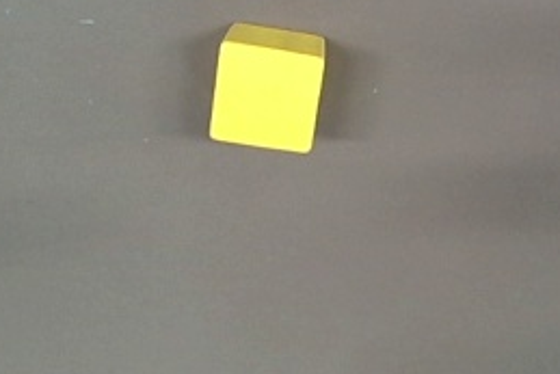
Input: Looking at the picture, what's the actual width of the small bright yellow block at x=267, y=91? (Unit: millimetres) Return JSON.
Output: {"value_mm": 47}
